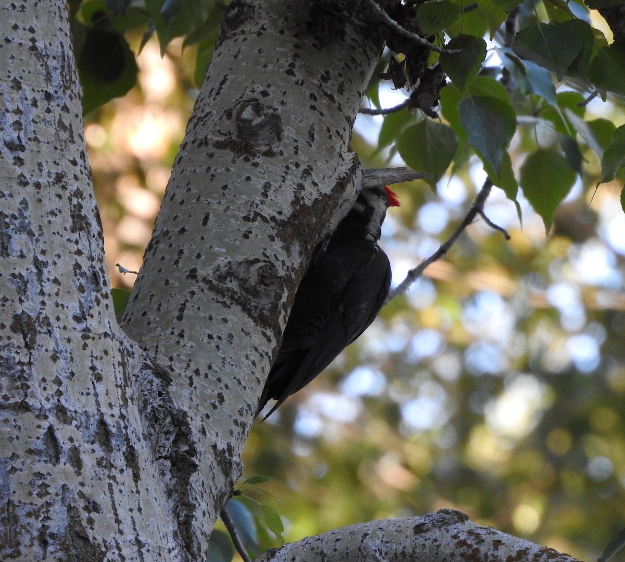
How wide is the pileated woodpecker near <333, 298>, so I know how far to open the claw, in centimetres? Roughly 13.5 centimetres.
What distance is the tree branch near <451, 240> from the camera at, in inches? Roughly 66.6 inches.
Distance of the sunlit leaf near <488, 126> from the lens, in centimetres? Roughly 135.6 centimetres.
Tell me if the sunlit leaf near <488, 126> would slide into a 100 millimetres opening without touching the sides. Yes.
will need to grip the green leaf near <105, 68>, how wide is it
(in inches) Roughly 3.4 inches.
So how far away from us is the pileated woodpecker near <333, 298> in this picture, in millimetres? Roughly 1792 millimetres.
